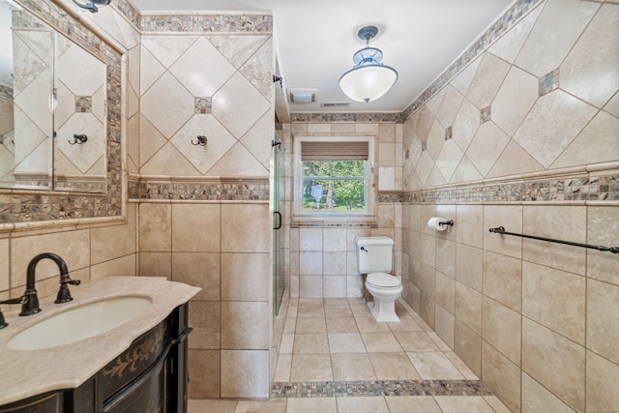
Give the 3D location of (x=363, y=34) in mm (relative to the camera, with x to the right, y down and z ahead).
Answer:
(352, -1130, 1526)

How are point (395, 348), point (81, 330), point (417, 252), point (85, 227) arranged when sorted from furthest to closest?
point (417, 252) > point (395, 348) > point (85, 227) > point (81, 330)

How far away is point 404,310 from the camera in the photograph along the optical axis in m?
2.51

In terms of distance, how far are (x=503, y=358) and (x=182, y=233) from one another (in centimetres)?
207

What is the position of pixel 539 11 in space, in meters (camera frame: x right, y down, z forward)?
(1.18, -1.00, 1.19)

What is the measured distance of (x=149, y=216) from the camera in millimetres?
1431

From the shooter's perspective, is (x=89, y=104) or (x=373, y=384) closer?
(x=89, y=104)

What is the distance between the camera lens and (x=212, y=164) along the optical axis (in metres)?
1.43

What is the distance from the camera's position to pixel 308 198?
2.94m

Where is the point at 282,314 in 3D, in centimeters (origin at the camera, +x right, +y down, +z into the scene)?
(-27, 108, 233)

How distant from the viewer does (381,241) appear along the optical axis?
2.60m

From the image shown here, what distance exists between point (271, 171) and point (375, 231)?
71.3 inches

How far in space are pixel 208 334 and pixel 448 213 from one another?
6.48 feet

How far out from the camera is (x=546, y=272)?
116cm

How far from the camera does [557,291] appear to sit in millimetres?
1104

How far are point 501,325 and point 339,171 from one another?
2.10 m

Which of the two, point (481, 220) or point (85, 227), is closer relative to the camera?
point (85, 227)

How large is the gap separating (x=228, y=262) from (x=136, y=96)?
116cm

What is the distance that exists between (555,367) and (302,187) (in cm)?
242

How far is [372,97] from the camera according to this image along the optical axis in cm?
161

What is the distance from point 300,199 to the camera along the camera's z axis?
9.45 ft

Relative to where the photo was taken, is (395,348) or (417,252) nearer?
(395,348)

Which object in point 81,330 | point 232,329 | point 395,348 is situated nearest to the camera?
point 81,330
